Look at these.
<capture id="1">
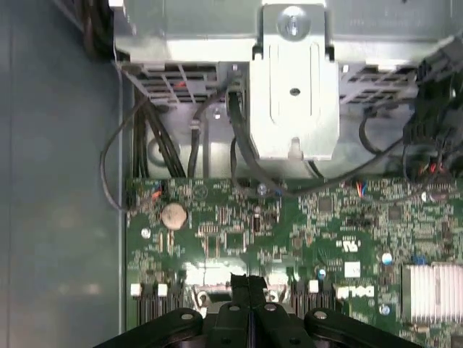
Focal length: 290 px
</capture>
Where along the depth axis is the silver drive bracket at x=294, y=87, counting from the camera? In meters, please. 0.155
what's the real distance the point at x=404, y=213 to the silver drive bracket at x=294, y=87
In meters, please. 0.159
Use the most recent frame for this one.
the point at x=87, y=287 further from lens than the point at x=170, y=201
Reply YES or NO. NO
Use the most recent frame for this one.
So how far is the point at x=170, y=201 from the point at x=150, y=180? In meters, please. 0.024
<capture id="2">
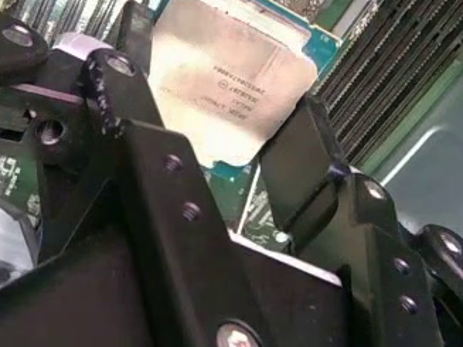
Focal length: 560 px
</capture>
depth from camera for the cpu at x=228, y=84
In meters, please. 0.147
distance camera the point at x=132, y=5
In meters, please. 0.140
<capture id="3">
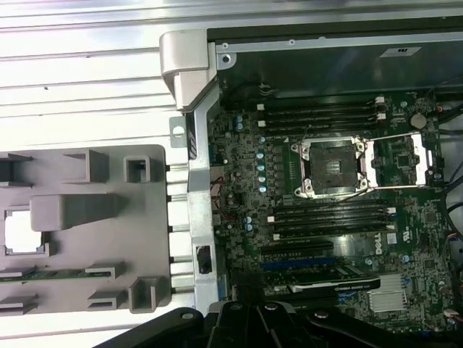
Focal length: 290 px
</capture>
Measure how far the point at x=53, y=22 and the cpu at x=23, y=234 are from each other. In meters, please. 0.279
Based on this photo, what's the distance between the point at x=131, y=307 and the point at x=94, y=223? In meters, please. 0.115
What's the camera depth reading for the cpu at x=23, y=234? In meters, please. 0.347
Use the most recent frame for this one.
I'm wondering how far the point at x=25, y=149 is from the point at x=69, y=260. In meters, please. 0.156
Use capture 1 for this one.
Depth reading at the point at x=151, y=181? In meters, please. 0.236
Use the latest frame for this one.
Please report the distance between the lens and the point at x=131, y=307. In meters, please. 0.322
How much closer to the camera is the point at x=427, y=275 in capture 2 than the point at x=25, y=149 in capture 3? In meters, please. 0.267
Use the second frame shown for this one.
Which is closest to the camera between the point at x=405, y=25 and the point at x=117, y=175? point at x=117, y=175
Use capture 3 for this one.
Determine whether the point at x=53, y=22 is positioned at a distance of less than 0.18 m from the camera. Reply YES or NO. NO
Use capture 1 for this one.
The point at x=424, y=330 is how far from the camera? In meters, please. 0.234
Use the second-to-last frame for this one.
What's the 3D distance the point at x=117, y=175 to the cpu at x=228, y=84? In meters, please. 0.066
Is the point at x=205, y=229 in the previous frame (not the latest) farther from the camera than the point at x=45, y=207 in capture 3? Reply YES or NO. NO
